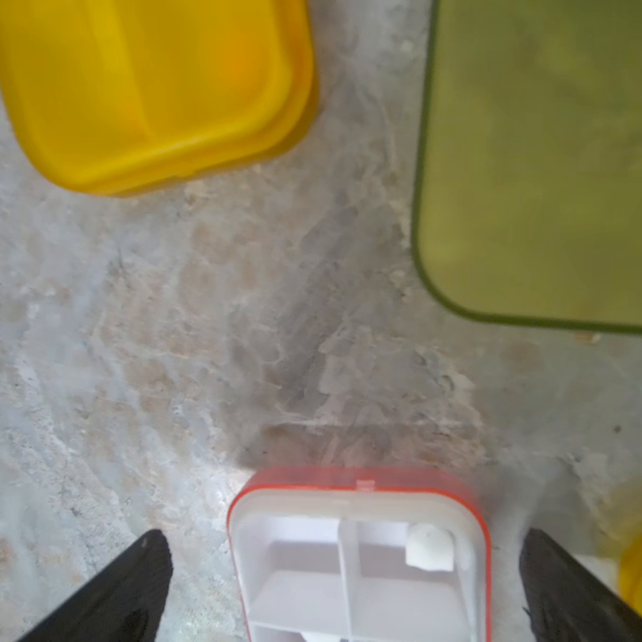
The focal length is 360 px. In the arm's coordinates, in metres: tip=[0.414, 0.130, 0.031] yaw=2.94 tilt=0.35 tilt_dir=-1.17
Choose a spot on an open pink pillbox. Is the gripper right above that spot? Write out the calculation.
Open pink pillbox: pixel (357, 562)
Going straight down, the gripper lands at: (344, 528)
Offset right in the picture ~ 0.003 m
Offset up in the picture ~ -0.013 m
Picture right, in the arm's axes = (cos(yaw), sin(yaw)) = (cos(2.94), sin(2.94)) = (-0.980, 0.200)
Picture up, in the arm's axes = (-sin(yaw), cos(yaw)) = (-0.200, -0.980)
Move = offset right * picture right + offset up * picture up = 0.003 * (-0.980, 0.200) + (-0.013) * (-0.200, -0.980) = (0.000, 0.013) m
Target = tip + move = (0.414, 0.130) + (0.000, 0.013) = (0.414, 0.143) m
Length of the move = sqrt(0.000**2 + 0.013**2) = 0.013 m
Lined up (within 0.02 m)? 0.013 < 0.02, so yes
